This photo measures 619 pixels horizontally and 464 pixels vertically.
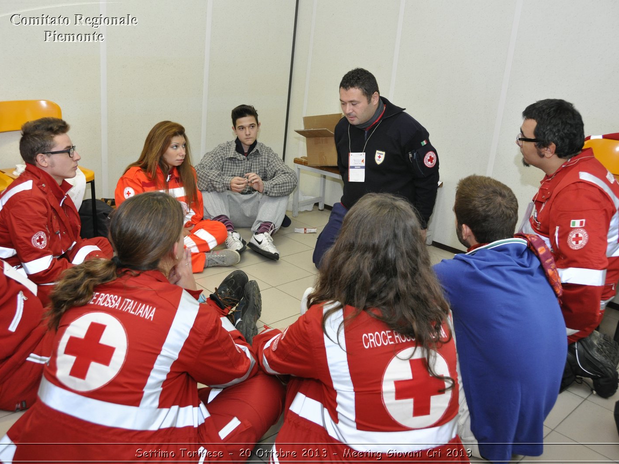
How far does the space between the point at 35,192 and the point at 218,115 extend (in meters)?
2.65

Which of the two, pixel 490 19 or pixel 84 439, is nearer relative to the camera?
pixel 84 439

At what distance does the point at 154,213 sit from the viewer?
5.27 ft

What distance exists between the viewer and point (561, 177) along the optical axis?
262cm

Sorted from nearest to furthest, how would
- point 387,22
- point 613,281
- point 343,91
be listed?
point 613,281 → point 343,91 → point 387,22

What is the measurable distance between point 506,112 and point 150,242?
3.41 m

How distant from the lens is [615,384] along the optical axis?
2.66 metres

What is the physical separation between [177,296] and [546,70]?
3.48 m

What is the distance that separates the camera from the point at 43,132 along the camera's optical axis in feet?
9.00

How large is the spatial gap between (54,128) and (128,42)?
1.79 meters

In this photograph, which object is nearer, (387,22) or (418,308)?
(418,308)

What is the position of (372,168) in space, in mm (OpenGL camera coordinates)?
(465, 468, -3742)

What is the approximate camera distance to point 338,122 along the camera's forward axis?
420cm

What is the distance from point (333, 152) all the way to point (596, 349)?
2.74 m

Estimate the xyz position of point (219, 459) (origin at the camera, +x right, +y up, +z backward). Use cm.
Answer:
(-30, -74, -165)

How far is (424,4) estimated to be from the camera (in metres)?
4.42

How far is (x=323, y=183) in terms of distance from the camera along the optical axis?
17.8 feet

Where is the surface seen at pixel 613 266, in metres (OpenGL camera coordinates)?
(1.56, -0.18, -2.60)

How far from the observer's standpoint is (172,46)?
4526 millimetres

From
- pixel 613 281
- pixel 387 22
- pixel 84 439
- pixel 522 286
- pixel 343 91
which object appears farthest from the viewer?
pixel 387 22

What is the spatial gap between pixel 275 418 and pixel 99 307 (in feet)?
2.79

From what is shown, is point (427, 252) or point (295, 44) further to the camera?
point (295, 44)

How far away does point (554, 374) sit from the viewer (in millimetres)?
1953
